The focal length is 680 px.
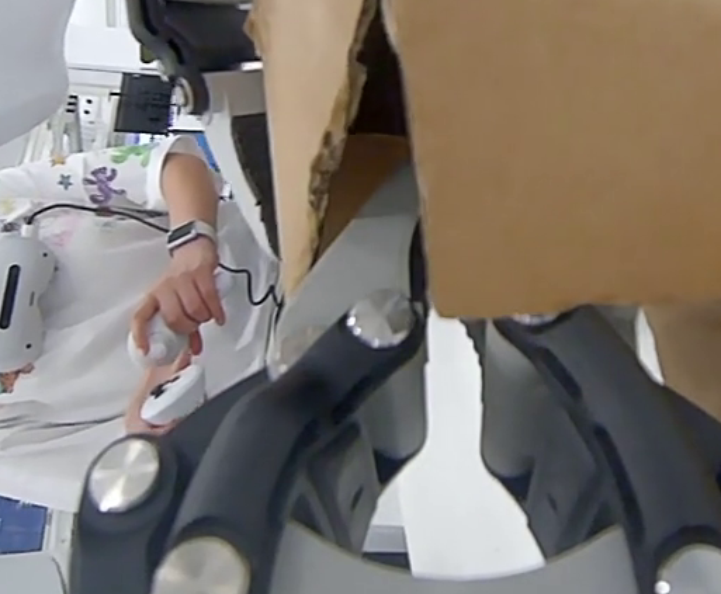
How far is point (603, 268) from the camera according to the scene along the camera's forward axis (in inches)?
3.36

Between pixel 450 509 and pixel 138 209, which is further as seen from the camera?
pixel 138 209

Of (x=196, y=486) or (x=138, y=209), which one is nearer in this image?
(x=196, y=486)

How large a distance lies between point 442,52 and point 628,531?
0.172 feet

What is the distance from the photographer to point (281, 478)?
76 millimetres

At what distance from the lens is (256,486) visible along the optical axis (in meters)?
0.074

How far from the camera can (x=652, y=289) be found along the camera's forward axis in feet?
0.288

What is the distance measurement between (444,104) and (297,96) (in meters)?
0.038

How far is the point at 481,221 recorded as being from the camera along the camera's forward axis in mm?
80

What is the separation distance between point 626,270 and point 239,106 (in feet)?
0.357

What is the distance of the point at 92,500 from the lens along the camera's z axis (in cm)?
7.7

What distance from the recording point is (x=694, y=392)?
0.436ft

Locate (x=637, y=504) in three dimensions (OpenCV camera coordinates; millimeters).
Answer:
(27, 20, 67)

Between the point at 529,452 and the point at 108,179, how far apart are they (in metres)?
0.953

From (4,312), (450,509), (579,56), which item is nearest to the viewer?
(579,56)

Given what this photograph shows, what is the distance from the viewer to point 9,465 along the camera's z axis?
3.012 feet

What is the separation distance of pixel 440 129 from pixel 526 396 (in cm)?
3.6

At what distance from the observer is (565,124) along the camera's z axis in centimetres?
7.6

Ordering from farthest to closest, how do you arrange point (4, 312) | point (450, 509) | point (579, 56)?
point (4, 312)
point (450, 509)
point (579, 56)

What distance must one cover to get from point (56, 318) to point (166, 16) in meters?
0.817

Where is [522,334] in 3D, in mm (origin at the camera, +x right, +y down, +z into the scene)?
(20, 5, 86)

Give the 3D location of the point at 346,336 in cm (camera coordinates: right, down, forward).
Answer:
(-0.2, 0.4, 8.6)
